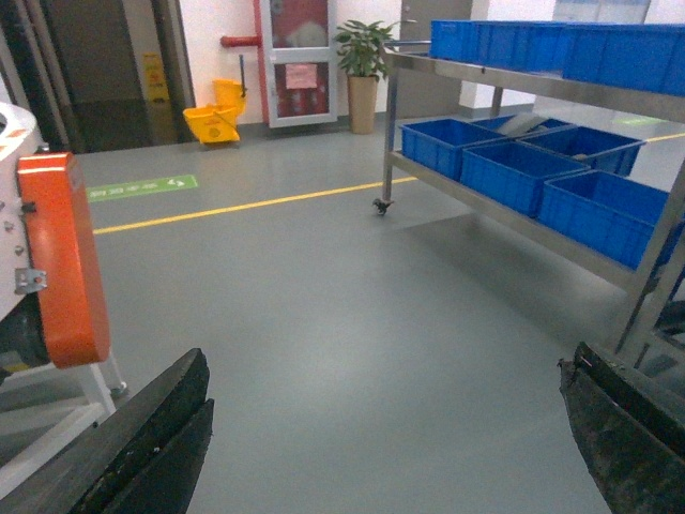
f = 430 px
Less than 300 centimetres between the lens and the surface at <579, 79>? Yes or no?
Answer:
Yes
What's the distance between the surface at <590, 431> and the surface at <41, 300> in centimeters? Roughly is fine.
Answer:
100 centimetres
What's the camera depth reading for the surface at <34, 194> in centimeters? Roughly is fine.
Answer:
84 centimetres
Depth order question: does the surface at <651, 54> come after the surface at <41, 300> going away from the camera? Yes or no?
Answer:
Yes
